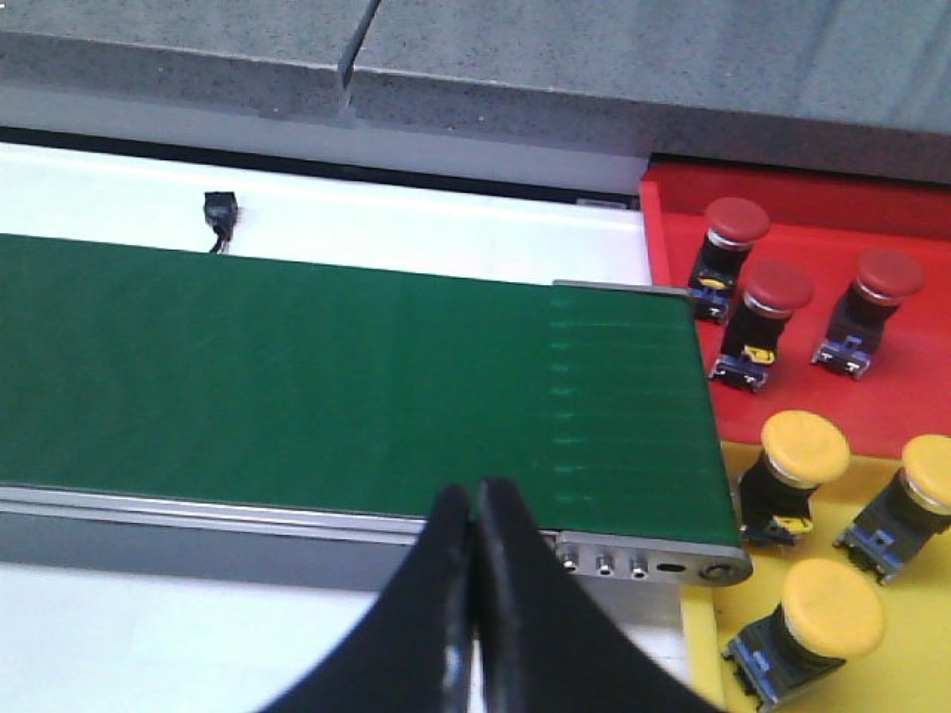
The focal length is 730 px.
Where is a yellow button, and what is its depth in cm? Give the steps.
Location: (834, 612)
Edges: (783, 609), (881, 609)
Size in pixels = 881 - 783 = 98 px
True size ≈ 3.5 cm
Depth = focal length · true size / size in pixels = 730 · 3.5 / 98 = 26.1 cm
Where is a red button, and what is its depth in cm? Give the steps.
Location: (734, 219)
Edges: (705, 209), (767, 229)
Size in pixels = √((767 - 705)² + (229 - 209)²) = 65 px
True size ≈ 3.7 cm
Depth = focal length · true size / size in pixels = 730 · 3.7 / 65 = 41.6 cm
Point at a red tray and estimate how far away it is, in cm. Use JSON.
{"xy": [826, 216], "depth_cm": 54.9}
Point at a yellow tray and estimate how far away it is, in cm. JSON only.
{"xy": [902, 676], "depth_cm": 33.3}
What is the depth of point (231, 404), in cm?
33.1
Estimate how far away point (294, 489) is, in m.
0.305
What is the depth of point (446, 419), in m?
0.334
